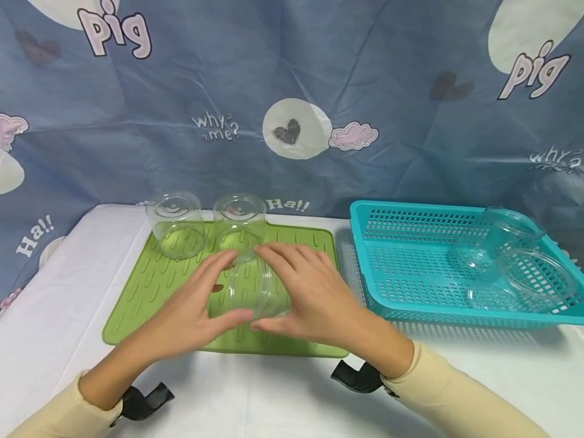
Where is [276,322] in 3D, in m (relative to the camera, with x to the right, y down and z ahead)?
(-0.018, 0.129, 0.327)

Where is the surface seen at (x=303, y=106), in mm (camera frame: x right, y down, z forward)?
(18, -206, 481)

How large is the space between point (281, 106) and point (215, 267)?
31.8 cm

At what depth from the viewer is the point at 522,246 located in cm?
62.2

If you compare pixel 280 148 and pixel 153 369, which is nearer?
pixel 153 369

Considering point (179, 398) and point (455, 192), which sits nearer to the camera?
point (179, 398)

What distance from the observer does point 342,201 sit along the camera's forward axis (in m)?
0.670

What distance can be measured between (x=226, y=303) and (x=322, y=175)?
32.8 centimetres

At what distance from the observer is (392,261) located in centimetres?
62.7

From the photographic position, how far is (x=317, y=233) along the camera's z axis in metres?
0.662

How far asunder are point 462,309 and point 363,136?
387 mm

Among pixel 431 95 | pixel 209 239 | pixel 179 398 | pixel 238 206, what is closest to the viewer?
pixel 179 398

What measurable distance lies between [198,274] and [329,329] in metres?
0.158

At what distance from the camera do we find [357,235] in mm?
536

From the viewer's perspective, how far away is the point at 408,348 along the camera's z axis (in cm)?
31.8

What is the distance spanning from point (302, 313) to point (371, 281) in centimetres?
29.8

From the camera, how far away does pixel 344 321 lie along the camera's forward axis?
0.997 ft

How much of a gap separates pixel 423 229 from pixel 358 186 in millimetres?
170

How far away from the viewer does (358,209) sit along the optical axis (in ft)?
1.912

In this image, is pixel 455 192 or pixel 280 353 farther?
pixel 455 192

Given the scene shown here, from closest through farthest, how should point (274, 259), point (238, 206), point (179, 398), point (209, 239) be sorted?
1. point (274, 259)
2. point (179, 398)
3. point (238, 206)
4. point (209, 239)

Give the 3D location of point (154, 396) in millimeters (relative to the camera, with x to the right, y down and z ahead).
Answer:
(-157, 225, 319)

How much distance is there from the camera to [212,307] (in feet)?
1.615
